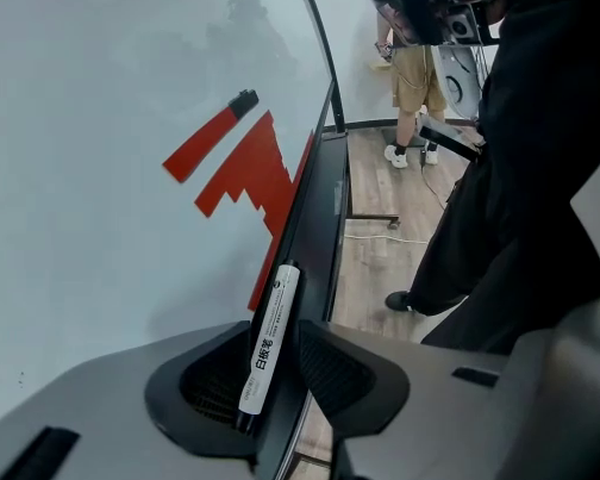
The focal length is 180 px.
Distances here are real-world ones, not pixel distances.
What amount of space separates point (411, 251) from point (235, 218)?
41.82 inches

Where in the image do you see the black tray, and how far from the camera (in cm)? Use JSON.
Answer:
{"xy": [308, 235], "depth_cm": 15.7}

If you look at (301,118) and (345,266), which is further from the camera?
(345,266)

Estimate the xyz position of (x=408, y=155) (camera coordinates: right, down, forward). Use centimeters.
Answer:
(91.2, -67.8, 130.4)

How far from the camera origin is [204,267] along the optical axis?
0.08 meters

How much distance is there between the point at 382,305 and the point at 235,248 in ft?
2.98

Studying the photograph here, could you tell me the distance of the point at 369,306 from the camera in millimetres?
836

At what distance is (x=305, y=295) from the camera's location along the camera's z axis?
0.13 meters

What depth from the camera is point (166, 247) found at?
2.27 inches

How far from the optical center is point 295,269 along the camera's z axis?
0.443ft

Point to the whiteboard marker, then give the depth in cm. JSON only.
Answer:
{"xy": [267, 337], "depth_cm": 11.4}

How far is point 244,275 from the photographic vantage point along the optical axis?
10.9cm

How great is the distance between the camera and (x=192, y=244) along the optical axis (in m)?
0.07

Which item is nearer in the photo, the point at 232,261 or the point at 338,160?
the point at 232,261

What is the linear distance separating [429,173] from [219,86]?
156.2cm

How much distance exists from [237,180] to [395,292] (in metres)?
0.92

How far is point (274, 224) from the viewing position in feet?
0.47

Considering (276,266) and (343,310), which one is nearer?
(276,266)

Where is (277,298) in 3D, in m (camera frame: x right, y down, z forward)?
(-0.015, 0.043, 0.128)
